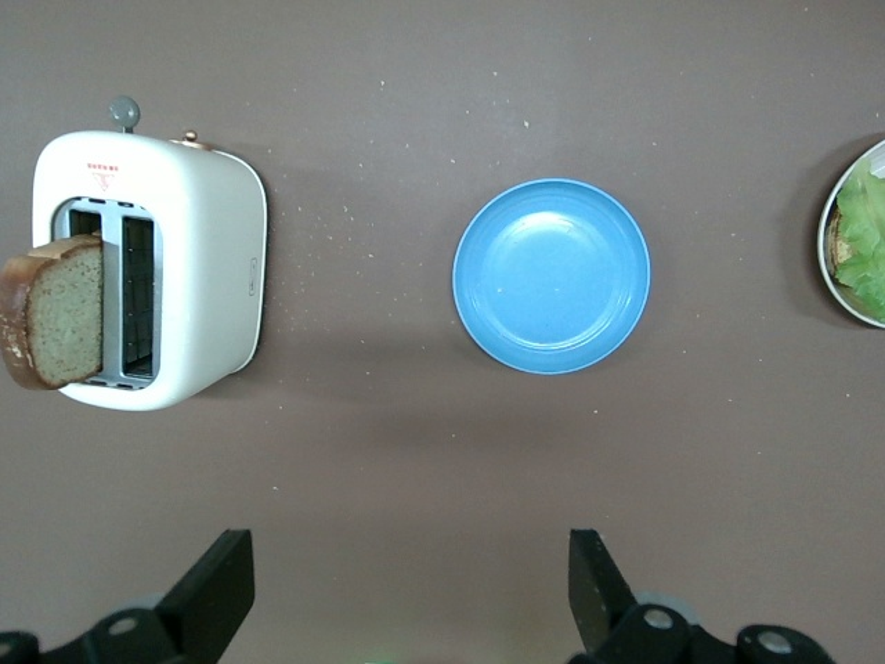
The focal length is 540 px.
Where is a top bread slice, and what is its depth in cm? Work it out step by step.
Position in the image: (50, 287)
Opposite edges: (51, 242), (51, 388)
Span in pixels = 388 - 242 = 146 px
True span ≈ 10.4 cm
Depth = focal length × true span / span in pixels = 540 × 10.4 / 146 = 38.5 cm
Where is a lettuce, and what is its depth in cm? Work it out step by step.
Position in the image: (862, 194)
Opposite edges: (860, 162), (860, 302)
Span in pixels = 302 - 162 = 140 px
True span ≈ 13.3 cm
Depth = focal length × true span / span in pixels = 540 × 13.3 / 140 = 51.3 cm
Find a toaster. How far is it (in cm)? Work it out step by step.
Position in the image: (176, 208)
Opposite edges: (150, 137), (150, 410)
Span in pixels = 410 - 137 = 273 px
True span ≈ 21.6 cm
Depth = focal length × true span / span in pixels = 540 × 21.6 / 273 = 42.7 cm
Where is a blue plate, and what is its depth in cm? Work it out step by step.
Position in the image: (551, 275)
Opposite edges: (452, 276), (649, 276)
Span in pixels = 649 - 452 = 197 px
True span ≈ 19.8 cm
Depth = focal length × true span / span in pixels = 540 × 19.8 / 197 = 54.3 cm
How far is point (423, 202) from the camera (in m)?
0.55
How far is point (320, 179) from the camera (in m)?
0.55
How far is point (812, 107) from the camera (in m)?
0.52
